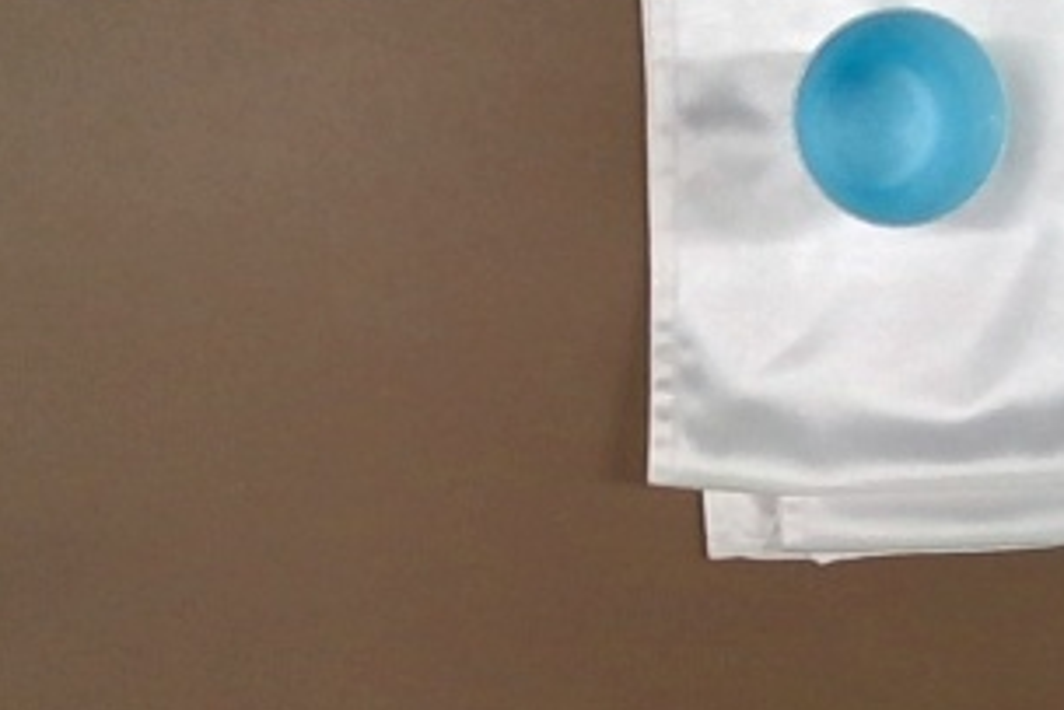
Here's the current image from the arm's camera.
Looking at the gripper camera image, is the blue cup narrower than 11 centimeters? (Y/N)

Y

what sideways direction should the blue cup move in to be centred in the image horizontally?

Left

